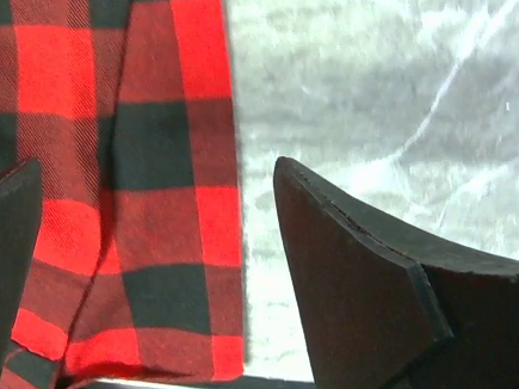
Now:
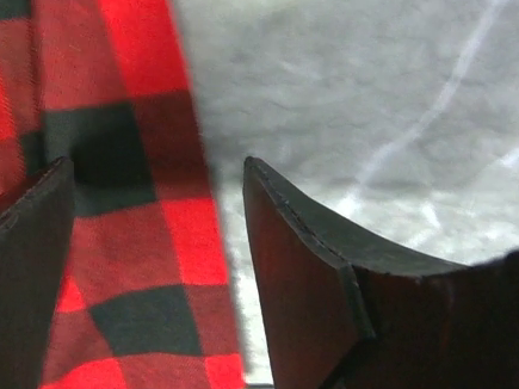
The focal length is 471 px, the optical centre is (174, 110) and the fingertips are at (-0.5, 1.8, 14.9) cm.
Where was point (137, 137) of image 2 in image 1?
[186, 131]
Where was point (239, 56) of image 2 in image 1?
[270, 78]
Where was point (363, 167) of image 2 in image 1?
[358, 178]
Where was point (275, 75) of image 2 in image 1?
[295, 95]
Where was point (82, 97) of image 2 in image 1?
[150, 94]
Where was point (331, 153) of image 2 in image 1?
[334, 163]
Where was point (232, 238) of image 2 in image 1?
[247, 228]
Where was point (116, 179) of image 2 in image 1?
[164, 163]
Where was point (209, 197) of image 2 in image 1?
[235, 189]
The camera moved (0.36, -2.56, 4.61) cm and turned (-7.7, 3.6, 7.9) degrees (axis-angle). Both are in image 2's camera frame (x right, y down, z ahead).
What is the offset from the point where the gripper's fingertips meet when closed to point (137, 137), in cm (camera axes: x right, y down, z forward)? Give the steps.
In image 1: (186, 131)
Lens distortion: small
With the camera's turn undone = (186, 131) rotated by (7.7, -3.6, -7.9) degrees = (155, 68)
Parallax in y = 68 - 137 = -69 px
Pixels from centre = 68 - 110 = -42 px
Depth = (focal length * move down - pixels from centre * move ahead) / parallax = (471 * (-2.56) - (-42) * 4.61) / (-69) = (-1205.76 - (-193.62)) / (-69) = -1012.14 / (-69) = 14.7 cm
Right of the camera = (x - centre x) * depth / focal length = (137 - 174) * 14.7 / 471 = -1.2 cm
Down from the camera = (y - centre y) * depth / focal length = (137 - 110) * 14.7 / 471 = 0.8 cm
Offset = (right, down, depth) - fingertips = (-1.2, 0.8, 14.7) - (-0.5, 1.8, 14.9) = (-0.7, -1.0, -0.2) cm
Between the fingers? maybe
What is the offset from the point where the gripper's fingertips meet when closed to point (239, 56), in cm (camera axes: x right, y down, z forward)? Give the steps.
In image 1: (270, 78)
Lens distortion: small
With the camera's turn undone = (270, 78) rotated by (7.7, -3.6, -7.9) degrees = (231, 3)
Parallax in y = 3 - 56 = -53 px
Pixels from centre = 3 - 110 = -107 px
Depth = (focal length * move down - pixels from centre * move ahead) / parallax = (471 * (-2.56) - (-107) * 4.61) / (-53) = (-1205.76 - (-493.27)) / (-53) = -712.49 / (-53) = 13.4 cm
Right of the camera = (x - centre x) * depth / focal length = (239 - 174) * 13.4 / 471 = 1.8 cm
Down from the camera = (y - centre y) * depth / focal length = (56 - 110) * 13.4 / 471 = -1.5 cm
Offset = (right, down, depth) - fingertips = (1.8, -1.5, 13.4) - (-0.5, 1.8, 14.9) = (2.3, -3.3, -1.5) cm
Between the fingers? no
